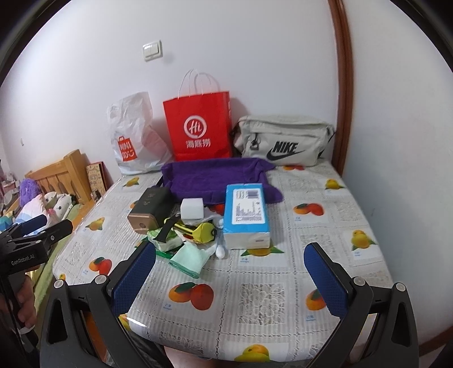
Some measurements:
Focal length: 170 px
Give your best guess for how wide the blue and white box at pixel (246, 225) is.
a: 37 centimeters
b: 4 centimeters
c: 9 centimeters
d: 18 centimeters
c: 9 centimeters
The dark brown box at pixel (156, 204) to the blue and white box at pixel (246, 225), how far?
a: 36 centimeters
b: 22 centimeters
b: 22 centimeters
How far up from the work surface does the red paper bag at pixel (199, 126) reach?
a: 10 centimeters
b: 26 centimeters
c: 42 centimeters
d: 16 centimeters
b: 26 centimeters
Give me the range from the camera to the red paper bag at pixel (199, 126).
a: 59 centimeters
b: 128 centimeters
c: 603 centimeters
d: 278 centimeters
a: 59 centimeters
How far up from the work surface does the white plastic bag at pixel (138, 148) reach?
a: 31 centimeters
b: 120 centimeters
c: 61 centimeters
a: 31 centimeters
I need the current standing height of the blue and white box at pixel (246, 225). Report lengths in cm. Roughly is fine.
6 centimeters
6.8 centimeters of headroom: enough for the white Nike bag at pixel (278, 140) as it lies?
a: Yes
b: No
b: No
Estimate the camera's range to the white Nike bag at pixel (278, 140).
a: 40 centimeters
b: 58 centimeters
b: 58 centimeters
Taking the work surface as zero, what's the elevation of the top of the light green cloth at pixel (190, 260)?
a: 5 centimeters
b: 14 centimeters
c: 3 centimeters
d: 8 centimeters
c: 3 centimeters
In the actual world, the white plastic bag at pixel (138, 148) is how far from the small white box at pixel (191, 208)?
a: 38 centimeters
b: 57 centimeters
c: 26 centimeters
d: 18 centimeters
a: 38 centimeters
